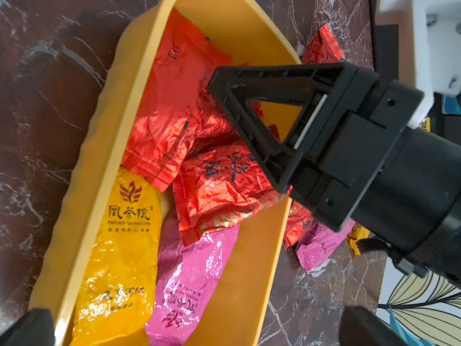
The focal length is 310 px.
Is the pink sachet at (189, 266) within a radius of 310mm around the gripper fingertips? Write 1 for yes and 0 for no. 1
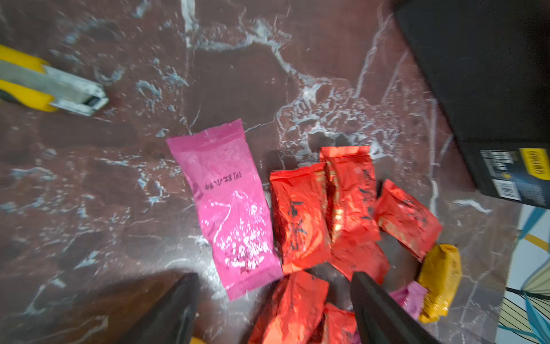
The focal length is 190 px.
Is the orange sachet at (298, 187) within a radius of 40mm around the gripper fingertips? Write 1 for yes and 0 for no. 0
